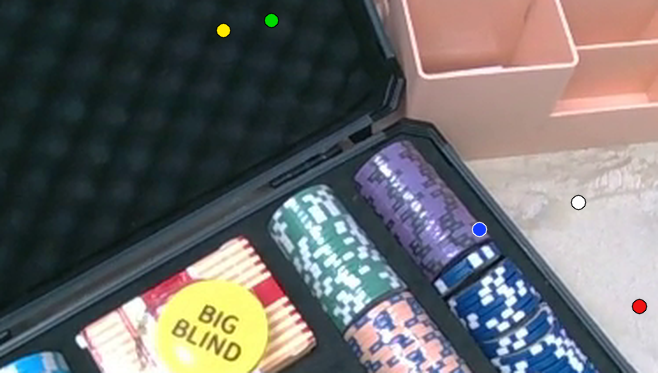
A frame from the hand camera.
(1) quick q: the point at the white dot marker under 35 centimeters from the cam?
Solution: No.
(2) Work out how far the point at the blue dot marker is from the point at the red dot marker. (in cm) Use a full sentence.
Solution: The point at the blue dot marker and the point at the red dot marker are 12.6 centimeters apart.
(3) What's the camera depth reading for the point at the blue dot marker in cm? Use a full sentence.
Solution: The camera is separated from the point at the blue dot marker by 37.0 centimeters.
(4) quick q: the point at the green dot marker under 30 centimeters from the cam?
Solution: No.
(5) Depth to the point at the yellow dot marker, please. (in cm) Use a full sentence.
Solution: The point at the yellow dot marker sits 39.8 centimeters from the camera.
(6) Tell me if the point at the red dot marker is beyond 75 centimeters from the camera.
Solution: No.
